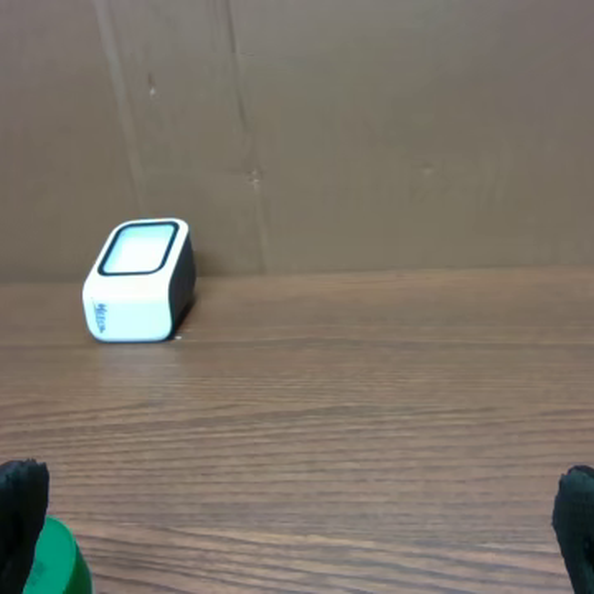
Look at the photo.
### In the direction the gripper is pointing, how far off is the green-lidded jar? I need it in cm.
7.2 cm

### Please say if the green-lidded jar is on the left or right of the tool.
left

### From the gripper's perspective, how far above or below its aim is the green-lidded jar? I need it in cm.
down 10.8 cm

